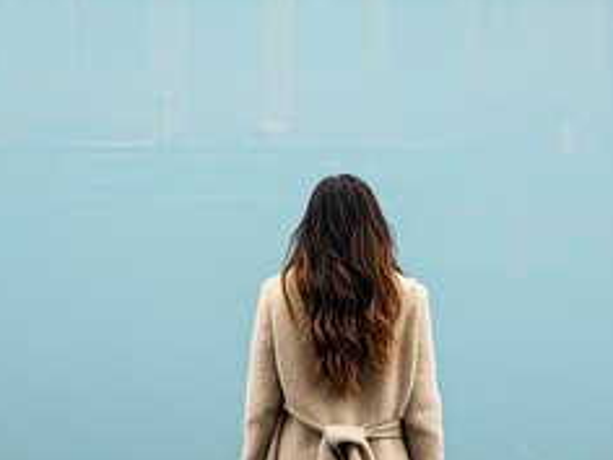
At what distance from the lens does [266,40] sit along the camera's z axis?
1048 centimetres

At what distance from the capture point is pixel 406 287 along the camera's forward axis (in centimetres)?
782

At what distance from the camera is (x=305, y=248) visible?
7.77 meters

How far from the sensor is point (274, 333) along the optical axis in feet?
25.5

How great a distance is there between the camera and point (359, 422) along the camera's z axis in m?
7.70

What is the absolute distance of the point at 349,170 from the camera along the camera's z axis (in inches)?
410
